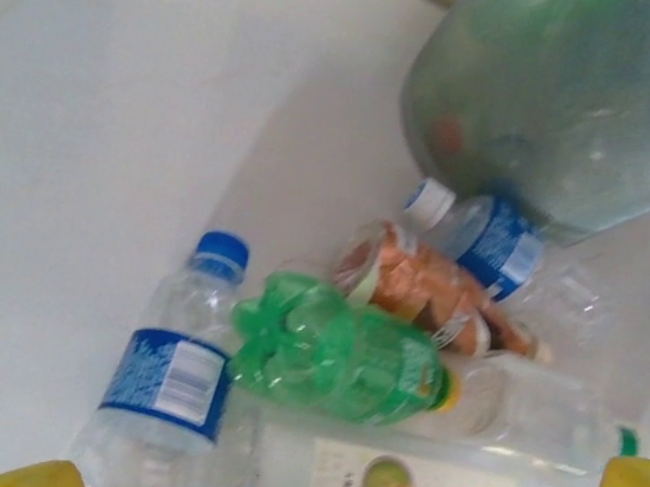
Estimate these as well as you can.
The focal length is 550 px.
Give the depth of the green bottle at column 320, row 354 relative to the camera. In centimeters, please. approximately 24.6 centimeters
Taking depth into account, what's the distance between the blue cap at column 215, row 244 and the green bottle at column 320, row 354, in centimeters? approximately 9.8 centimeters
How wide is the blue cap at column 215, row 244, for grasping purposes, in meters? approximately 0.029 meters
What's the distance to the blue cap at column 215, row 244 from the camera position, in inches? approximately 11.9 inches
